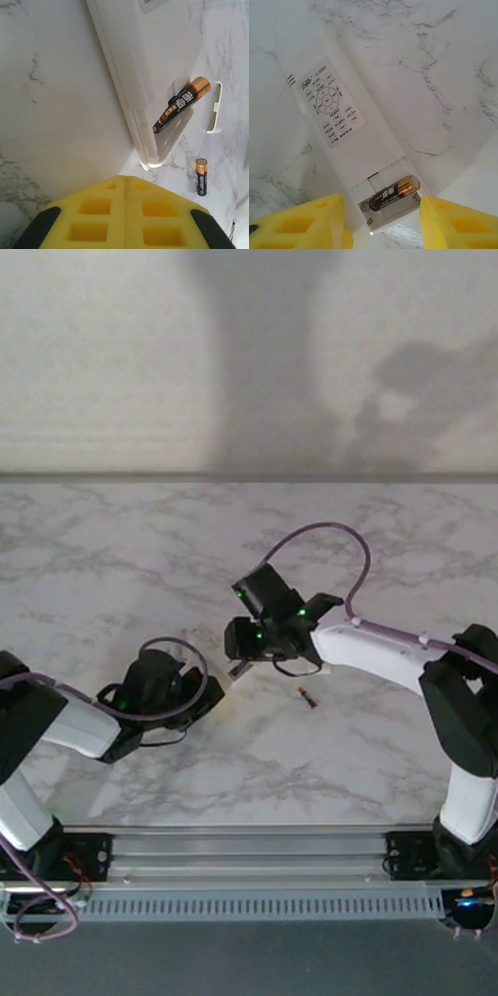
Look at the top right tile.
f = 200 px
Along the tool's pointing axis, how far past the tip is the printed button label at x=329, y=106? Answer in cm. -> Something like 7.5 cm.
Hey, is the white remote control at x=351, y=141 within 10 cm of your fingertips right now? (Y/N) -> Y.
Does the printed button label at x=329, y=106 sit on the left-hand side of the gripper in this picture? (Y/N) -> Y.
